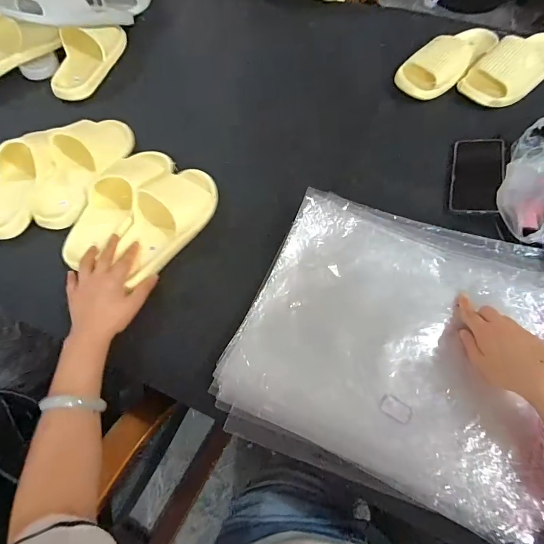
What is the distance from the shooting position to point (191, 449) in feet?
3.853

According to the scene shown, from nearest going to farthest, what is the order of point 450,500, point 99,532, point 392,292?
point 99,532
point 450,500
point 392,292

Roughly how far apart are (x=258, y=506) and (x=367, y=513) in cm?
16.7

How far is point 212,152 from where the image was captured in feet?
2.340

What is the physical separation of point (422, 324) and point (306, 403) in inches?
7.54

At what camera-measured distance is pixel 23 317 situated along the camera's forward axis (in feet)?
2.659

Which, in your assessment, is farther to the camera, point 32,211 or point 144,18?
point 144,18

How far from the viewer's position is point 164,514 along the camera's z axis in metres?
1.081

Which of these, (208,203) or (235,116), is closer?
(208,203)

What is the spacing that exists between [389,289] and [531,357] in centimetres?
18.3

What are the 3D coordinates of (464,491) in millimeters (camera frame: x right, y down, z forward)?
(206, 235, 350)

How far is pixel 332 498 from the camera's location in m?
0.528

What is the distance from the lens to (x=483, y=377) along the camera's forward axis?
15.97 inches

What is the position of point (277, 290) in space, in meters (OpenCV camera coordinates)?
(0.010, 0.027, 0.486)

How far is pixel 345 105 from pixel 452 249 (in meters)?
0.374

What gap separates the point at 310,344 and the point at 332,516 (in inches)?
11.50

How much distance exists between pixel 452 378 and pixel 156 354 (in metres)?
0.606

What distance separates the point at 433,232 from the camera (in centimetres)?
51.1

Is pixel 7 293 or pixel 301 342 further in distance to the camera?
pixel 7 293

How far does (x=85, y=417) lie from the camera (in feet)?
1.356

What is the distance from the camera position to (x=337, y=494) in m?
0.529

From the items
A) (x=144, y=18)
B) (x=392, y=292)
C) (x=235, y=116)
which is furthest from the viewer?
(x=144, y=18)

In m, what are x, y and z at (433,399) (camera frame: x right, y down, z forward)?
(0.198, 0.156, 0.406)
